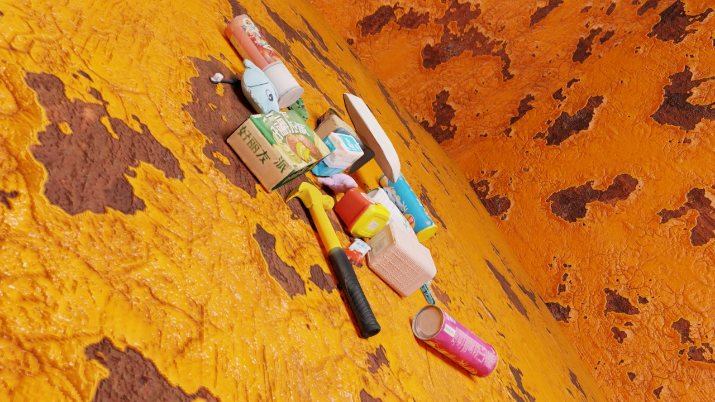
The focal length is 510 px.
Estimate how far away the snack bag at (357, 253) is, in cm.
93.7
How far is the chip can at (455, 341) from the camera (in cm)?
99.7
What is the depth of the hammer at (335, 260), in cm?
84.3
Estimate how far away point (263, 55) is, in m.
1.109
